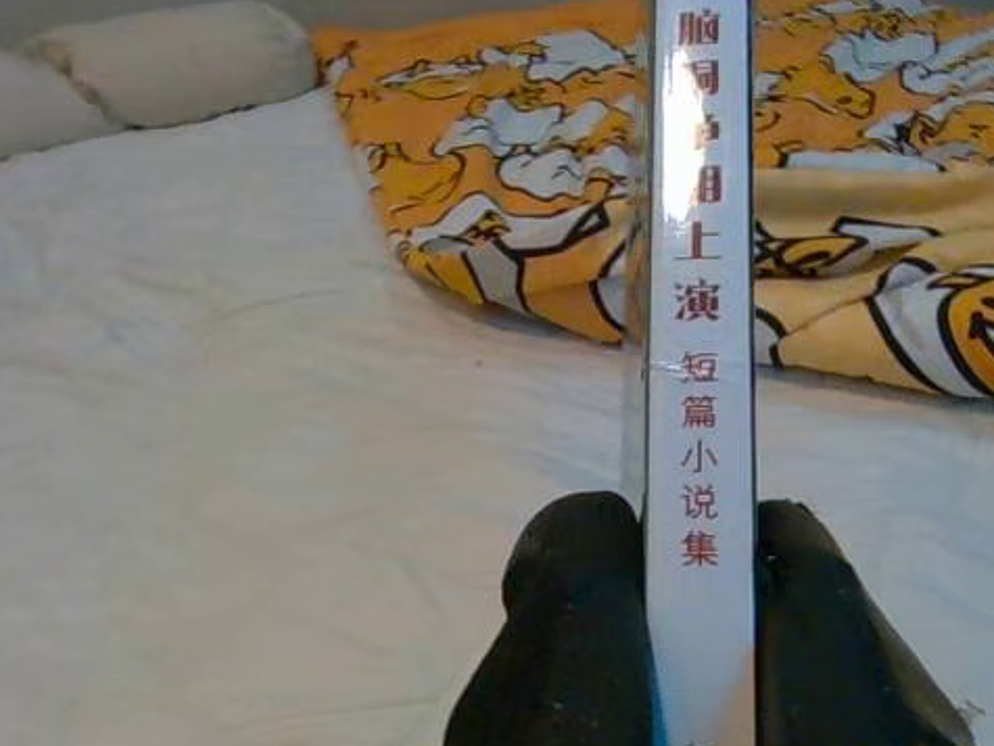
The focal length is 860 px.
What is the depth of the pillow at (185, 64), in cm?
95.7
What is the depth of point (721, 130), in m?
0.088
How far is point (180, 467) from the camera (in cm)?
47.7
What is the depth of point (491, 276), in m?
0.541
